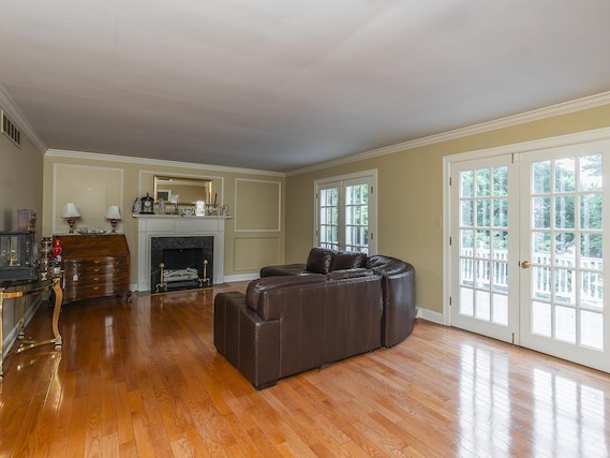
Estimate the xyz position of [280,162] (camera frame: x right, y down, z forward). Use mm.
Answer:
(-455, -1222, 5992)

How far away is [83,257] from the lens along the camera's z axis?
460 centimetres

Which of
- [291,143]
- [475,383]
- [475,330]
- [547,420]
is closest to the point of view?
[547,420]

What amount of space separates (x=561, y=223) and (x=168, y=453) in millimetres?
3647

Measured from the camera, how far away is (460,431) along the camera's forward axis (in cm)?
201

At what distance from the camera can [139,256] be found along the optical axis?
5.76 meters

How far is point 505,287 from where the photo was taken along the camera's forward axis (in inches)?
139

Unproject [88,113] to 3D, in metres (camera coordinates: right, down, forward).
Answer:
(-2.21, -1.18, 3.32)

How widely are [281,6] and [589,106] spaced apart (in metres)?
2.89

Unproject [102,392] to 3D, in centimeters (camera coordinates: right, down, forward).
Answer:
(-150, 121, 241)

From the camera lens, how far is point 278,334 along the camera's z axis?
2544 millimetres

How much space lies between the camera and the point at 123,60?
7.33 feet

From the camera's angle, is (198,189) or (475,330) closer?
(475,330)

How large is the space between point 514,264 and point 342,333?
201cm

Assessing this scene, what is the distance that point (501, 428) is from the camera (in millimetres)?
2047

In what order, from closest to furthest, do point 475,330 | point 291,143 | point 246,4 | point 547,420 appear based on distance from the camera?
point 246,4
point 547,420
point 475,330
point 291,143

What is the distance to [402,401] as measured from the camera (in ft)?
7.69

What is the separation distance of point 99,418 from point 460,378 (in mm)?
2684

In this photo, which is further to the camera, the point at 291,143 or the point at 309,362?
the point at 291,143

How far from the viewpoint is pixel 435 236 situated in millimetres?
4163

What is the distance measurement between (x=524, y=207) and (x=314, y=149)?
2.81 meters

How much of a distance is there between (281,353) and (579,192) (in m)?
2.99

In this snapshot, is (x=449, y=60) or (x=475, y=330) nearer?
(x=449, y=60)
